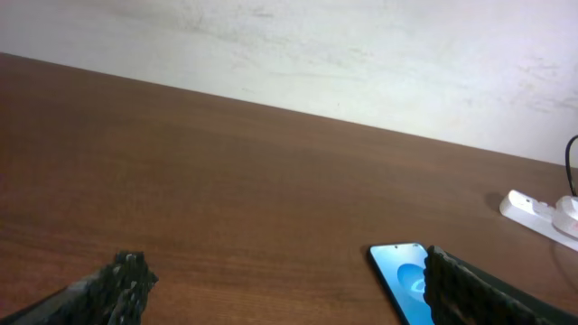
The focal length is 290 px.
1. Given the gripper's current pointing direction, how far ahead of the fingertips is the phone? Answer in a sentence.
For the fingertips to be even with the phone, the arm must advance 17cm.
